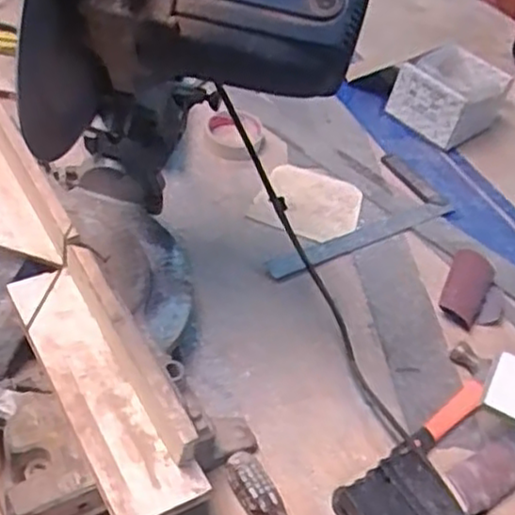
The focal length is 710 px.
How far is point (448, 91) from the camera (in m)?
1.03
